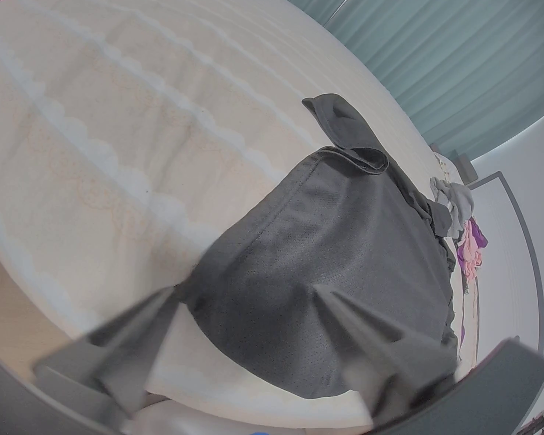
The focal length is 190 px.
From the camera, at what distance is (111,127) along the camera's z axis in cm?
8.6

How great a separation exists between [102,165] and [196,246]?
74mm

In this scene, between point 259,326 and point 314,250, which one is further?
point 314,250

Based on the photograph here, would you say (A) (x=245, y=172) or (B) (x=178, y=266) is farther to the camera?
(A) (x=245, y=172)

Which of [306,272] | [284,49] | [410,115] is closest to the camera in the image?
[306,272]

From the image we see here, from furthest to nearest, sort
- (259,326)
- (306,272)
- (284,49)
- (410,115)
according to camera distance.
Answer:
(410,115), (284,49), (306,272), (259,326)

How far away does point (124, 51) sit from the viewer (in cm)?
9.8

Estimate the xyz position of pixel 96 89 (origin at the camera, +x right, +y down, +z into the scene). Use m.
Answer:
(-0.123, -0.089, 0.081)

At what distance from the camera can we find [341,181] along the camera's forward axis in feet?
0.628

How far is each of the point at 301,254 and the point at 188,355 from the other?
9.3 centimetres

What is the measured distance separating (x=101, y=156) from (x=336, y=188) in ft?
0.625

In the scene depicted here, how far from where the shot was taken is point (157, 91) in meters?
0.111

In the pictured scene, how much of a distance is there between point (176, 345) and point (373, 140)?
0.909 ft

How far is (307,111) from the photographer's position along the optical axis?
218 mm

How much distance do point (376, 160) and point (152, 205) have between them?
23.4 cm

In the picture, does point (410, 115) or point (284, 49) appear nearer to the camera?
point (284, 49)

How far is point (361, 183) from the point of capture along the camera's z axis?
0.199m

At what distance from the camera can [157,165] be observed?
10.0 centimetres

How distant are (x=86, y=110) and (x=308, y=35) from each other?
640 millimetres

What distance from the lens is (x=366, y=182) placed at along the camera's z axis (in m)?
0.201

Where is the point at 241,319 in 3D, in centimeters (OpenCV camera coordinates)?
(-1.6, 5.7, 10.0)

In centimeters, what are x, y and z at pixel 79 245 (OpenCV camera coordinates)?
(-9.4, 1.7, 6.6)

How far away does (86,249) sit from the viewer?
0.068m
